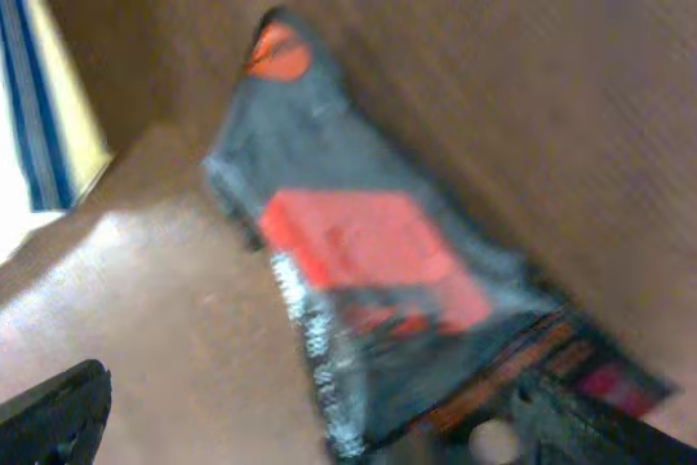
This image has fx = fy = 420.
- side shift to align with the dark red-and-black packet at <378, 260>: 1.7 centimeters to the right
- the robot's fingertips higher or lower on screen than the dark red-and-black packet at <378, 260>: lower
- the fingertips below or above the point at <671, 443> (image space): above
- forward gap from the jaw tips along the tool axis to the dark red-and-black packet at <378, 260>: 2.0 centimeters
